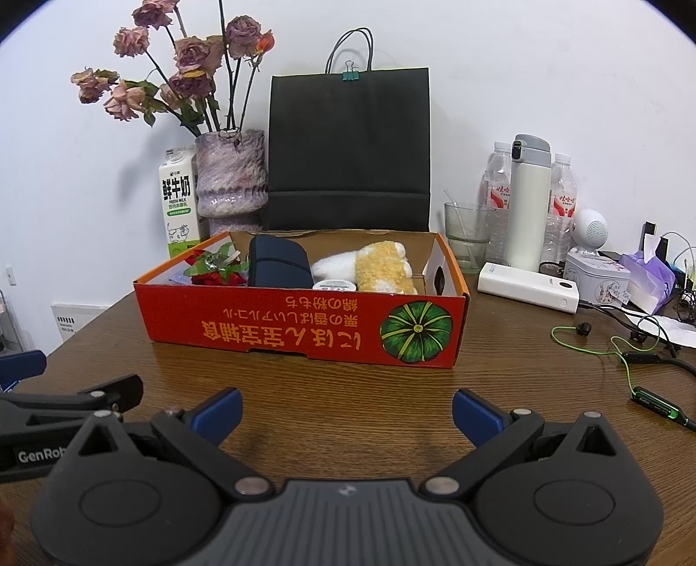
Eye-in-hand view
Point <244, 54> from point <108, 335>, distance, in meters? Measured in 3D, the distance from point <244, 54> to point <108, 335> is 0.438 metres.
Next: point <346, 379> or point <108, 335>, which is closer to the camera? Between point <346, 379> and point <108, 335>, the lens is nearest to point <346, 379>.
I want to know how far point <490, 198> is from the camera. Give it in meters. From the lens, point <490, 198> is about 0.500 metres away.
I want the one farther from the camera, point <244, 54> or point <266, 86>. When point <244, 54> and point <266, 86> are compared by camera distance, the farther is point <266, 86>.
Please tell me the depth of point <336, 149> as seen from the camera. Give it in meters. The distance from the camera to point <336, 149> is 0.450 metres.
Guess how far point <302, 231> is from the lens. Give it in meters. The scene depth at point <302, 231> is 0.479 metres.
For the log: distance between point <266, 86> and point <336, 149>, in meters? The actual distance between point <266, 86> and point <336, 149> is close to 0.235 metres.
